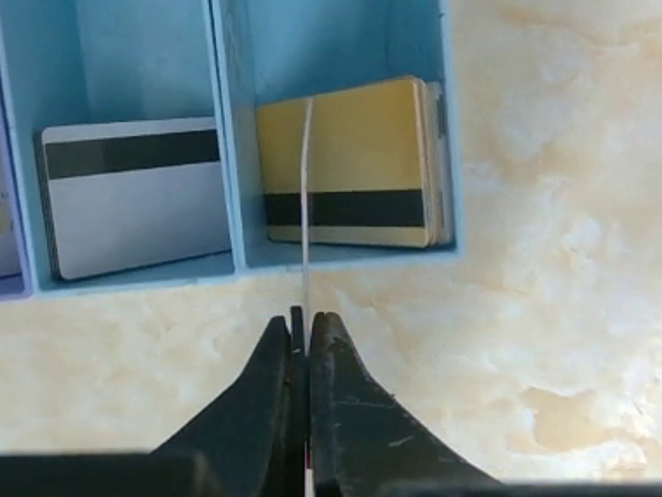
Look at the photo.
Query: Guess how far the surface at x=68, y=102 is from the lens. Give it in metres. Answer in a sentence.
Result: It's about 0.297 meters away.
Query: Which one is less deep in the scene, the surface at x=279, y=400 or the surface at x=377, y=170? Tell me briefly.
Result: The surface at x=279, y=400, by the look of it.
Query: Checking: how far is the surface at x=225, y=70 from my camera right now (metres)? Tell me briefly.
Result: Somewhere near 0.241 meters.
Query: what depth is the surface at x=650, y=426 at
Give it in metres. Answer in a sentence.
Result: Its depth is about 0.322 meters.
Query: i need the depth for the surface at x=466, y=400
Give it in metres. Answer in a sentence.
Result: It's roughly 0.327 meters from the lens.
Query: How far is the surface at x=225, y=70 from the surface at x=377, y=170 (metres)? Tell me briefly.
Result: Roughly 0.060 meters in a straight line.
